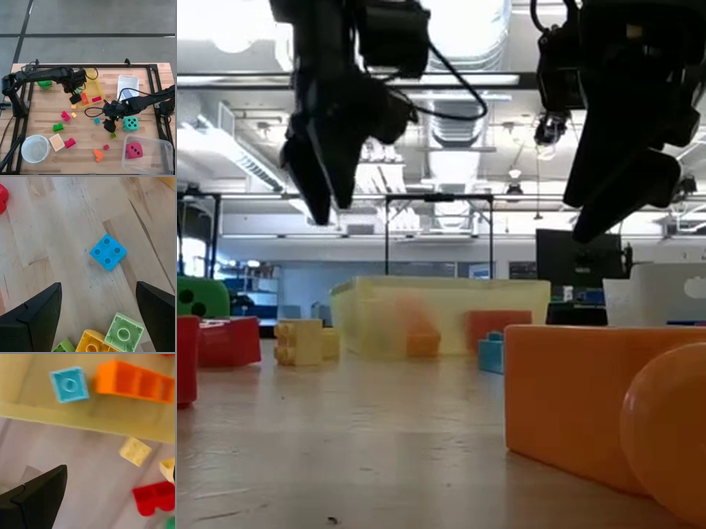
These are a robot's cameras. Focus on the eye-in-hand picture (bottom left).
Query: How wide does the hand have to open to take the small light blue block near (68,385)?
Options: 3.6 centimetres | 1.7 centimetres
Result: 3.6 centimetres
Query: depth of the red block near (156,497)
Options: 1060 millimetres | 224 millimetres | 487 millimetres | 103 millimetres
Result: 224 millimetres
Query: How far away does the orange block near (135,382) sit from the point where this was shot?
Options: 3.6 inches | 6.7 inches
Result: 6.7 inches
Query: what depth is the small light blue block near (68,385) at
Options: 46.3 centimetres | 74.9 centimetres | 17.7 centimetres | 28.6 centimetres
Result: 17.7 centimetres
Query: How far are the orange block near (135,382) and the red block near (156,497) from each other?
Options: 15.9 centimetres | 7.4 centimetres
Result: 15.9 centimetres
